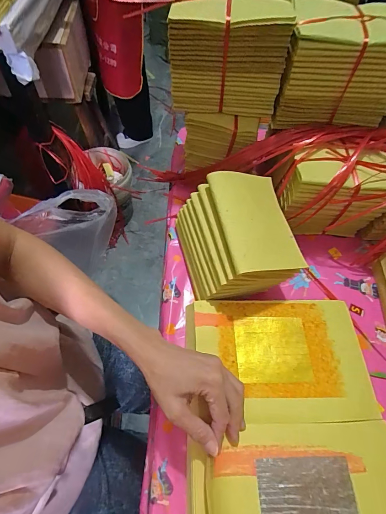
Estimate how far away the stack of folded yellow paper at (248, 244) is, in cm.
43.0
